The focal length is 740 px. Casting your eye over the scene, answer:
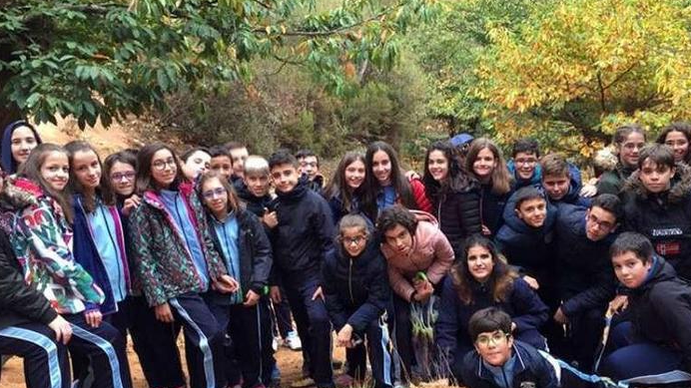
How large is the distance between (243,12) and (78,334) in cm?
314

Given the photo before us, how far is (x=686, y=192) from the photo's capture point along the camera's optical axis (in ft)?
15.1

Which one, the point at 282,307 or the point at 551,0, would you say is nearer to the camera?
the point at 282,307

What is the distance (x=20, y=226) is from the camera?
4.08m

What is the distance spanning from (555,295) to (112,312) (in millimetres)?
3017

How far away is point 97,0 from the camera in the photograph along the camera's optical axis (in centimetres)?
622

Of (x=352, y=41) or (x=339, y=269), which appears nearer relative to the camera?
(x=339, y=269)

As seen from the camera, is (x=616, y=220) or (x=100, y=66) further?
(x=100, y=66)

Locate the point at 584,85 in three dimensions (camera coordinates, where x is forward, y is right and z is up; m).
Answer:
(13.26, 4.30, 1.96)

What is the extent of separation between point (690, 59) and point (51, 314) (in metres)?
6.96

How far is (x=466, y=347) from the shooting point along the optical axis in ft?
16.3

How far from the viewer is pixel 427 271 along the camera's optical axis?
5200 millimetres

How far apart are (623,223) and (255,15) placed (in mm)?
3680

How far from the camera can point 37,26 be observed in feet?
20.4

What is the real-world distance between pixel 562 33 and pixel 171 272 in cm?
1019

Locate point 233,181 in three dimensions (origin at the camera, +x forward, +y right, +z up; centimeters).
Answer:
(609, -91, 10)

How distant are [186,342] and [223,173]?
1.50m

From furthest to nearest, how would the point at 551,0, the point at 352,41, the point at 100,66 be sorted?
1. the point at 551,0
2. the point at 352,41
3. the point at 100,66

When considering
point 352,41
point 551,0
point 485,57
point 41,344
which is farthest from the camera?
point 551,0

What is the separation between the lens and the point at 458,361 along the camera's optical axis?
487 cm

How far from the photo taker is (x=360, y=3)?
274 inches

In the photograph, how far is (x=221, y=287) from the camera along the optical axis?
5.04 meters

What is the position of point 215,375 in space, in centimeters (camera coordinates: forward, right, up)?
(492, -86, -120)
